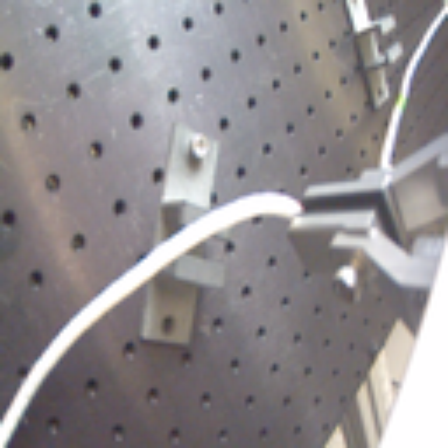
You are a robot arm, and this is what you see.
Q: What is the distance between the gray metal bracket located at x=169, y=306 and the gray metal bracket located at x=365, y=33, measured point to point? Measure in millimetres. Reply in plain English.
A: approx 244 millimeters
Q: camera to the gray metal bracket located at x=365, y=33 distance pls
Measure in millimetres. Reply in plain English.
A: 294 millimeters, roughly.
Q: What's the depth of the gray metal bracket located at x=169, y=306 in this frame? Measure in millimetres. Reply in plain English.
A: It's about 195 millimeters away.
